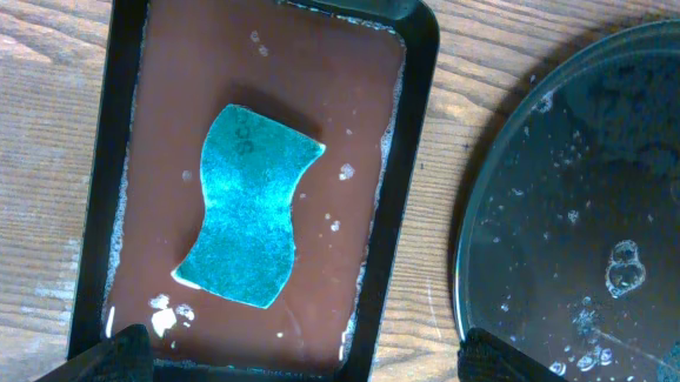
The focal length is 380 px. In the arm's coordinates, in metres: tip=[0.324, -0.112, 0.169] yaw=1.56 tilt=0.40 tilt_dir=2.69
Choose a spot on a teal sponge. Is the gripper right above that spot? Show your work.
Teal sponge: pixel (247, 206)
Where the gripper would land: (263, 241)
Offset right in the image ≈ -0.009 m
Offset up in the image ≈ 0.023 m
Image right, in the arm's axes = (cos(yaw), sin(yaw)) = (cos(1.56), sin(1.56)) = (0.011, 1.000)
Image up, in the arm's axes = (-sin(yaw), cos(yaw)) = (-1.000, 0.011)
Move = offset right × image right + offset up × image up = -0.009 × (0.011, 1.000) + 0.023 × (-1.000, 0.011) = (-0.023, -0.009) m
New position = tip + move = (0.324, -0.112) + (-0.023, -0.009) = (0.301, -0.121) m
Length of the move = √((-0.023)² + (-0.009)²) = 0.025 m
Lined up (within 0.02 m)? 0.025 ≥ 0.02, so no
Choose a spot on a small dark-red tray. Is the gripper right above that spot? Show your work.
Small dark-red tray: pixel (151, 140)
Where the gripper would land: (263, 241)
Offset right in the image ≈ -0.071 m
Offset up in the image ≈ 0.064 m
Image right, in the arm's axes = (cos(yaw), sin(yaw)) = (cos(1.56), sin(1.56)) = (0.011, 1.000)
Image up, in the arm's axes = (-sin(yaw), cos(yaw)) = (-1.000, 0.011)
Move = offset right × image right + offset up × image up = -0.071 × (0.011, 1.000) + 0.064 × (-1.000, 0.011) = (-0.065, -0.070) m
New position = tip + move = (0.324, -0.112) + (-0.065, -0.070) = (0.259, -0.182) m
Length of the move = √((-0.065)² + (-0.070)²) = 0.096 m
Lined up (within 0.02 m)? 0.096 ≥ 0.02, so no
